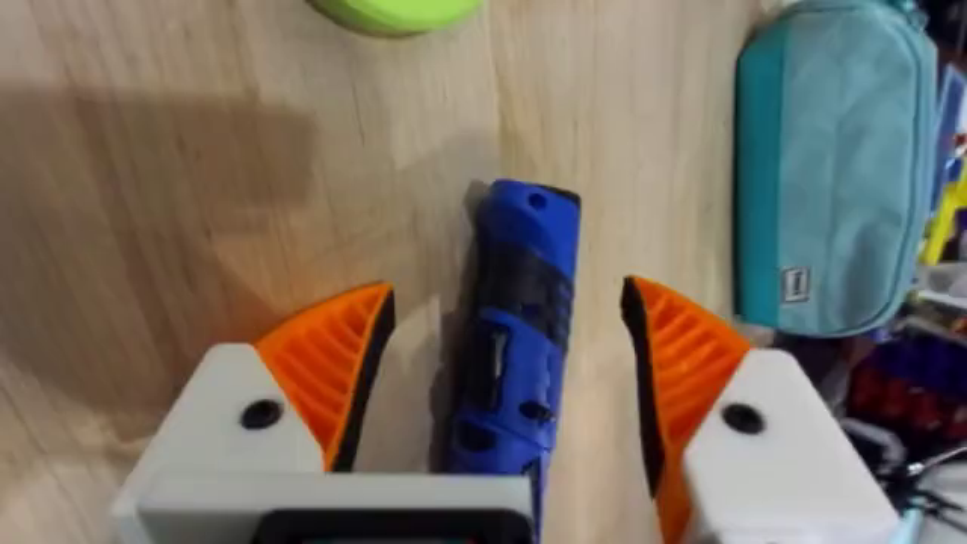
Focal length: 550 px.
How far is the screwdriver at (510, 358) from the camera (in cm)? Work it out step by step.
Physical span ~ 4.1 cm
Edges: (462, 352), (564, 366)
Span in the image = sqrt((564 - 462)**2 + (366 - 352)**2) = 103 px
Distance from the camera = focal length * physical span / span in the image = 550 * 4.1 / 103 = 21.9 cm
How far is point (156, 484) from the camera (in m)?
0.125
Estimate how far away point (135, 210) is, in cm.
14.4
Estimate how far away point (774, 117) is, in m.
0.339
